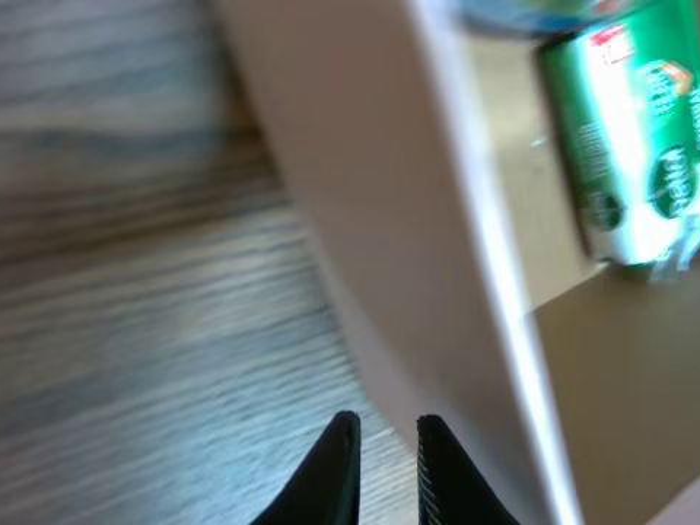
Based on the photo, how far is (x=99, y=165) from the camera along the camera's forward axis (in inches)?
5.04

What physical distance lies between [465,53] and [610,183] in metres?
0.07

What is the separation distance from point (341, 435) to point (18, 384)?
100 mm

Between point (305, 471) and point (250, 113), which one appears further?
point (250, 113)

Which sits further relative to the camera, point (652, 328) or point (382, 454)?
point (382, 454)

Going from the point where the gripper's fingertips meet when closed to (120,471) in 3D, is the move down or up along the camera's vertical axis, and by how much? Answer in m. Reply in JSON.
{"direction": "down", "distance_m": 0.027}

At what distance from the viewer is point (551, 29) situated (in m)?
0.15

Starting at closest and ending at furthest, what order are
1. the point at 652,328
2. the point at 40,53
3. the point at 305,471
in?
the point at 305,471 → the point at 40,53 → the point at 652,328

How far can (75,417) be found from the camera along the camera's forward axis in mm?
137

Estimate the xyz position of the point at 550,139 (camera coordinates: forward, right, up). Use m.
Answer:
(0.171, 0.075, 0.046)

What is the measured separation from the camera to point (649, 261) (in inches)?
6.54

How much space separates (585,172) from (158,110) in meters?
0.14

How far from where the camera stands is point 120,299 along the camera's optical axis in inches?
5.33

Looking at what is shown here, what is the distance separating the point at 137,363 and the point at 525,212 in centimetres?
13.9

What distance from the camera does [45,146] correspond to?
12.4cm

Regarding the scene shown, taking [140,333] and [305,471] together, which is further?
[140,333]

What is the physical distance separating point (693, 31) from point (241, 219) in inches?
6.39

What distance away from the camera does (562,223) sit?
0.18m

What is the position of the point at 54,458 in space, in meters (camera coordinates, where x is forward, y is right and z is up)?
(0.138, -0.081, -0.054)

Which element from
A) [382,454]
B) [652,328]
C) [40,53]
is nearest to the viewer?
[40,53]

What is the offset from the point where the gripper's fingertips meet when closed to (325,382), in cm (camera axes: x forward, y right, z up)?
(6.6, -1.5, -0.6)

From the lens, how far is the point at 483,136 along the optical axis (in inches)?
6.33

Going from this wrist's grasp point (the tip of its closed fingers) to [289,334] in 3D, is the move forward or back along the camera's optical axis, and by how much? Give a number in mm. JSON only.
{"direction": "forward", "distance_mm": 58}

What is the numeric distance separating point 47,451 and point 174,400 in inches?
1.34

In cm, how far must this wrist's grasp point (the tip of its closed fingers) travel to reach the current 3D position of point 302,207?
7.1

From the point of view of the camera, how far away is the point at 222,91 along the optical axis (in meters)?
0.13

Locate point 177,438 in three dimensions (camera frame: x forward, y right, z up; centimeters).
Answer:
(14.7, -5.2, -5.3)
